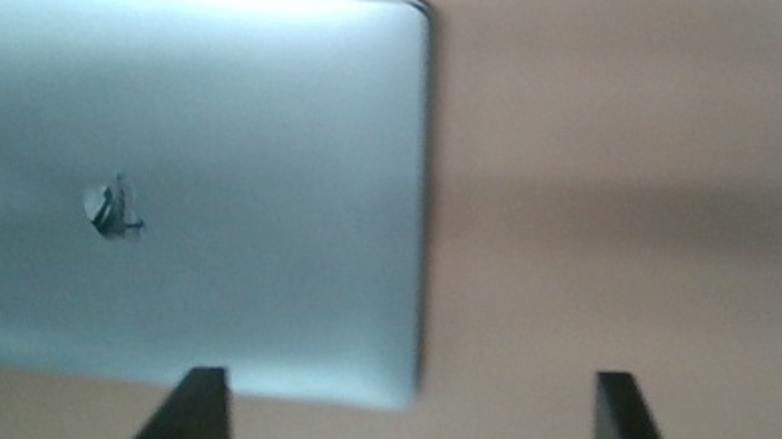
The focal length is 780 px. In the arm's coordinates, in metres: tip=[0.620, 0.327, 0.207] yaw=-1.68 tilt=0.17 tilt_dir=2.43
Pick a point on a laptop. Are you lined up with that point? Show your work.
Laptop: at (123, 178)
Spot straight below the gripper: (485, 131)
Gap right in the image ≈ -0.175 m
Gap up in the image ≈ -0.023 m
Image right, in the arm's axes = (cos(yaw), sin(yaw)) = (cos(-1.68), sin(-1.68)) = (-0.109, -0.994)
Image up, in the arm's axes = (-sin(yaw), cos(yaw)) = (0.994, -0.109)
Move = gap right × image right + gap up × image up = -0.175 × (-0.109, -0.994) + (-0.023) × (0.994, -0.109) = (-0.004, 0.176) m
New position = tip + move = (0.620, 0.327) + (-0.004, 0.176) = (0.616, 0.503) m
Length of the move = √((-0.004)² + 0.176²) = 0.176 m
Lined up (within 0.02 m)? 0.176 ≥ 0.02, so no
